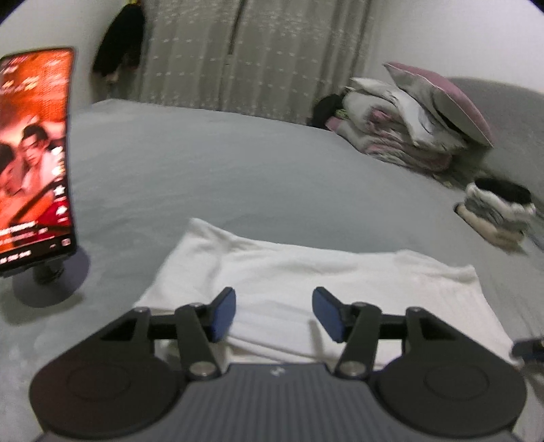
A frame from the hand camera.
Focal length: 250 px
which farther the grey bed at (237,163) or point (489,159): Point (489,159)
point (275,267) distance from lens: 0.199 m
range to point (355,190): 0.490 m
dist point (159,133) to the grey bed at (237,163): 0.298 m
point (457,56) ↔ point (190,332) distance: 2.000 m
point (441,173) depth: 1.014 m
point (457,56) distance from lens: 1.047 m
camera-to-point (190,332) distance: 0.078 m
